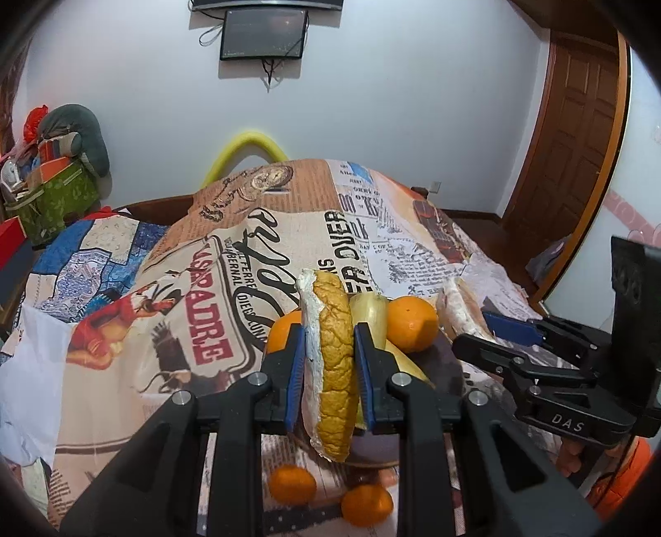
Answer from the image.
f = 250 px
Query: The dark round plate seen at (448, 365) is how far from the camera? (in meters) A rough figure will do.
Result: The depth is 0.23 m.
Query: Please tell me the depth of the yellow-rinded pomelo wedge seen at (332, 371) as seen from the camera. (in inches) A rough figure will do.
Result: Estimated at 4 in.
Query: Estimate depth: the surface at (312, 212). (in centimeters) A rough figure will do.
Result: Depth: 46 cm.
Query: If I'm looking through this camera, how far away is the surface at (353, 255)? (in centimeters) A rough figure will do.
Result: Roughly 39 cm.
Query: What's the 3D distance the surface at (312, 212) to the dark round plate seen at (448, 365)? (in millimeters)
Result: About 341 mm apart.
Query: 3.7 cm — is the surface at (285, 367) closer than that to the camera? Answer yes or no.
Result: No.
